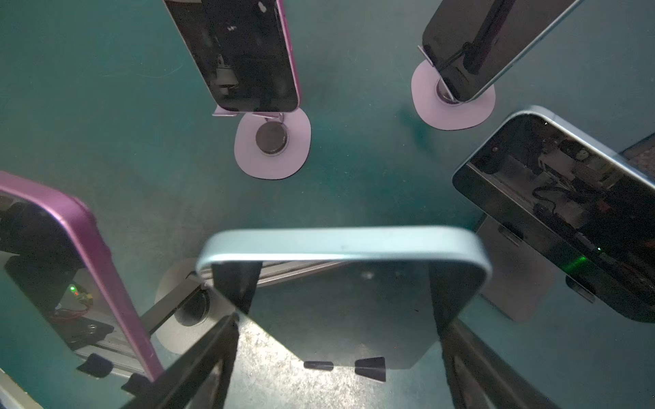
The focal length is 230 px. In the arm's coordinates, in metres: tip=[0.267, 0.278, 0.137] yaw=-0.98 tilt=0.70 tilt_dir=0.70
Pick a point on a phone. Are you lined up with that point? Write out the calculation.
Phone: at (235, 33)
Going straight down, the gripper lands at: (336, 328)
Offset right in the picture ≈ -0.064 m
Offset up in the picture ≈ 0.154 m
Picture right, in the arm's axes = (cos(yaw), sin(yaw)) = (cos(-0.98), sin(-0.98)) = (0.557, -0.830)
Picture up, in the arm's axes = (-sin(yaw), cos(yaw)) = (0.830, 0.557)
Move = offset right · picture right + offset up · picture up = -0.064 · (0.557, -0.830) + 0.154 · (0.830, 0.557) = (0.092, 0.139) m
New position = tip + move = (0.267, 0.278) + (0.092, 0.139) = (0.359, 0.417) m
Distance to move = √(0.092² + 0.139²) = 0.167 m
Lined up (within 0.02 m)? 0.167 ≥ 0.02, so no
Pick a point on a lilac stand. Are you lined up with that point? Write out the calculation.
Lilac stand: at (444, 117)
Going straight down, the gripper lands at: (336, 328)
Offset right in the picture ≈ 0.101 m
Offset up in the picture ≈ 0.155 m
Picture right, in the arm's axes = (cos(yaw), sin(yaw)) = (cos(-0.98), sin(-0.98)) = (0.557, -0.830)
Picture up, in the arm's axes = (-sin(yaw), cos(yaw)) = (0.830, 0.557)
Move = offset right · picture right + offset up · picture up = 0.101 · (0.557, -0.830) + 0.155 · (0.830, 0.557) = (0.185, 0.003) m
New position = tip + move = (0.267, 0.278) + (0.185, 0.003) = (0.452, 0.281) m
Distance to move = √(0.185² + 0.003²) = 0.185 m
Lined up (within 0.02 m)? 0.185 ≥ 0.02, so no
